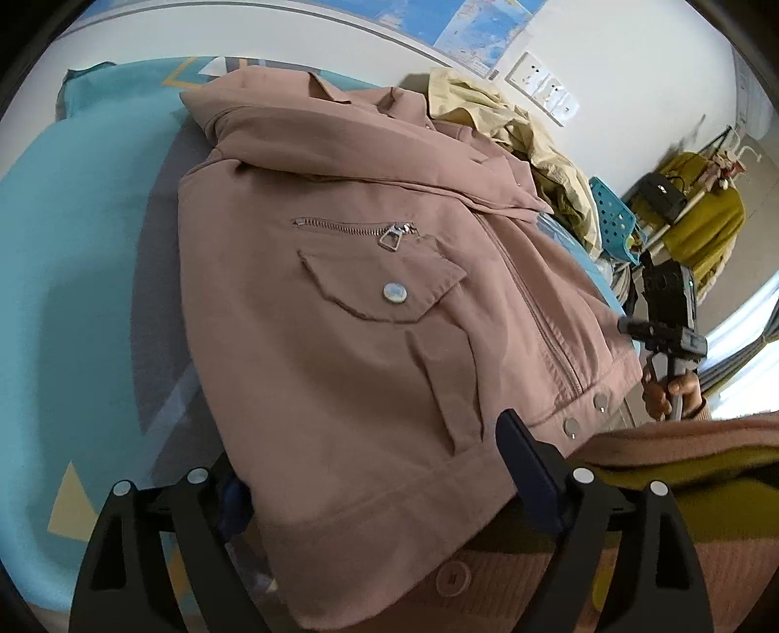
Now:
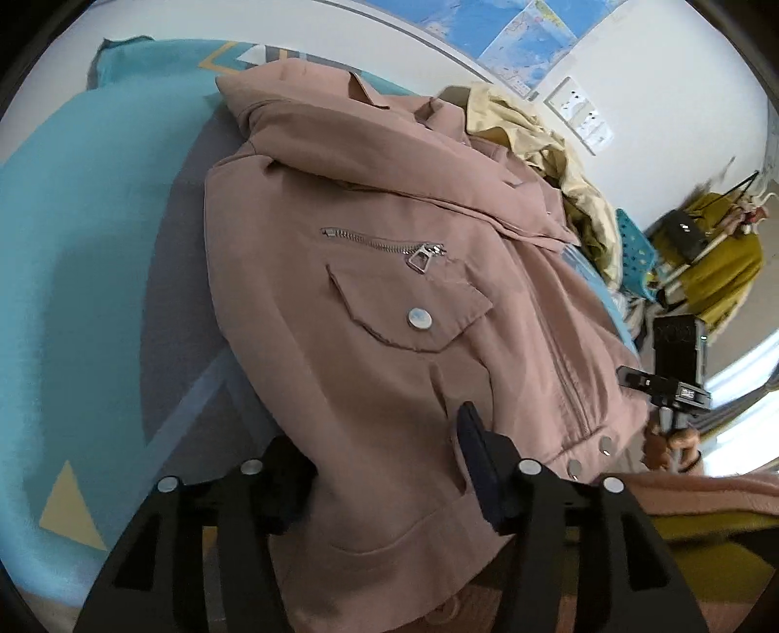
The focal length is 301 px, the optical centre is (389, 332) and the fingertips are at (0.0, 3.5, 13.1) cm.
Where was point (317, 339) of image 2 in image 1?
[292, 320]
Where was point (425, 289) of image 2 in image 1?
[398, 265]
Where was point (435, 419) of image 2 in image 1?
[416, 385]
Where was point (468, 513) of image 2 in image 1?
[461, 476]
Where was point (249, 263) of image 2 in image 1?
[224, 258]
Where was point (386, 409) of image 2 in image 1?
[365, 379]
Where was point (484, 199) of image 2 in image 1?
[451, 177]
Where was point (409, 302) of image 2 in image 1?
[383, 278]
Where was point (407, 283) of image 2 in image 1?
[380, 261]
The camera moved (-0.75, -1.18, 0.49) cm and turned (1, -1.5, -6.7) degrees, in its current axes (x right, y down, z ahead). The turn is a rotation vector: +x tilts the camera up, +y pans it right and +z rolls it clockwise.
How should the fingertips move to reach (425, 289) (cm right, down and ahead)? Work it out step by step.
In image 1: (398, 265)
Lens distortion: small
Without the rotation = (398, 265) rotated by (-1, 1.5, 6.7) degrees = (413, 272)
Parallax in y = 272 − 289 = -17 px
Pixels from centre = 272 − 332 = -60 px
Depth = (focal length × move down − pixels from centre × move ahead) / parallax = (301 × (-1.18) − (-60) × 0.49) / (-17) = (-355.18 − (-29.4)) / (-17) = -325.78 / (-17) = 19.2 cm
Right of the camera = (x − centre x) × depth / focal length = (425 − 389) × 19.2 / 301 = 2.3 cm
Down from the camera = (y − centre y) × depth / focal length = (289 − 332) × 19.2 / 301 = -2.7 cm
From the fingertips = (right, down, depth) − fingertips = (2.3, -2.7, 19.2) − (0.0, 3.5, 13.1) = (2.3, -6.2, 6.1) cm
If I closed now, would that point be between the fingertips? no
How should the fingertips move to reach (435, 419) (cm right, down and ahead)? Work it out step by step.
In image 1: (416, 385)
Lens distortion: too large to triangulate
Depth by eye ≈ 13.5 cm
Right of the camera ≈ 2.2 cm
Down from the camera ≈ 4.1 cm
From the fingertips = (right, down, depth) − fingertips = (2.2, 4.1, 13.5) − (0.0, 3.5, 13.1) = (2.2, 0.6, 0.4) cm
If I closed now, would that point be between the fingertips? maybe
